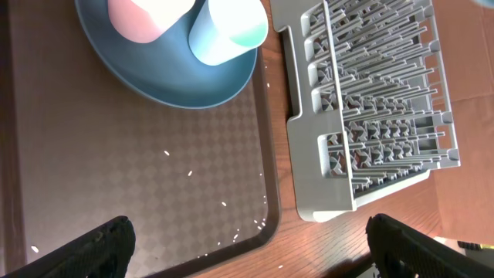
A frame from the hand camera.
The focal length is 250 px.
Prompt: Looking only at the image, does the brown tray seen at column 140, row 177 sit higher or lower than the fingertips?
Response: In the image, the brown tray seen at column 140, row 177 appears higher than the fingertips.

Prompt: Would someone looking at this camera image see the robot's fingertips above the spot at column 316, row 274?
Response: Yes.

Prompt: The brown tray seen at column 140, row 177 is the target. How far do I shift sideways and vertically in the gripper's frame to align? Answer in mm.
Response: Aligning the claw with the brown tray seen at column 140, row 177 in the gripper frame takes 118 millimeters left and 86 millimeters down.

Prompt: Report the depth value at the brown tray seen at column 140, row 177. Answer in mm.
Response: The camera is separated from the brown tray seen at column 140, row 177 by 273 millimeters.

